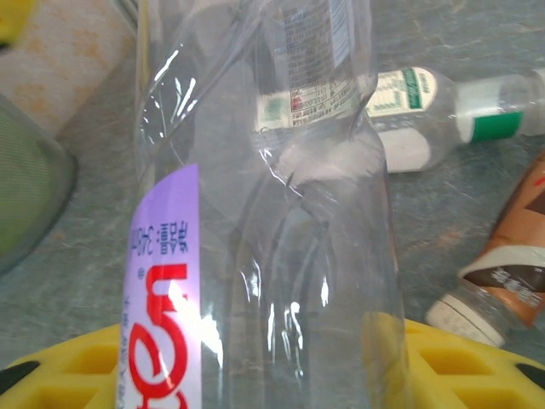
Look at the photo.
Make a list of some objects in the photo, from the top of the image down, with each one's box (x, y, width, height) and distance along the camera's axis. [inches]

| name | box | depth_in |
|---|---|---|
| green mesh basket | [0, 96, 76, 178] | 14.1 |
| brown plastic bottle | [427, 151, 118, 195] | 6.0 |

